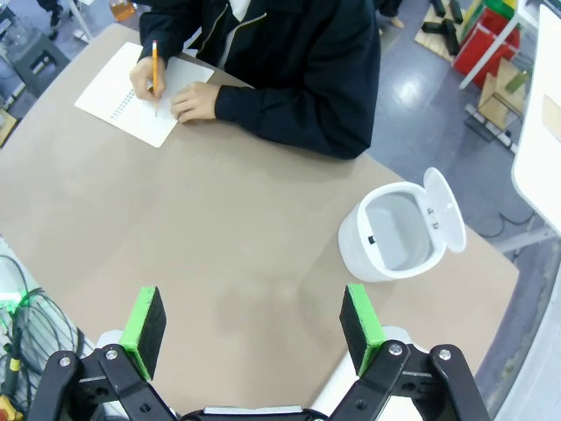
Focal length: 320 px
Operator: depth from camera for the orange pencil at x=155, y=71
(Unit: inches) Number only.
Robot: 21.7
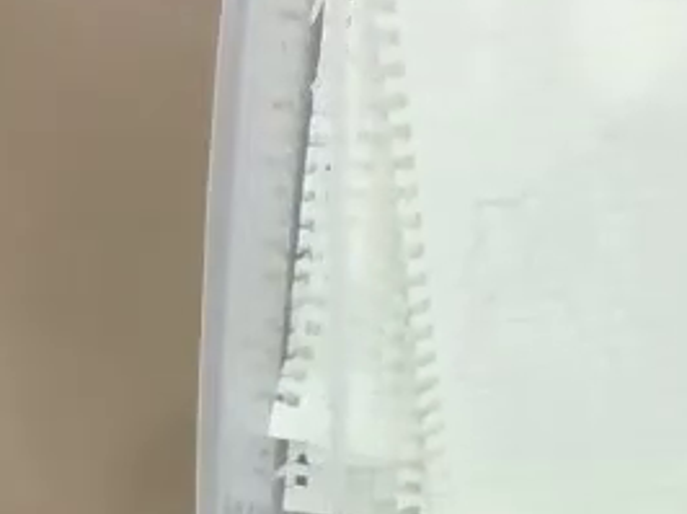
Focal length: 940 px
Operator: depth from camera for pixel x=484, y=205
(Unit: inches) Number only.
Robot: 10.5
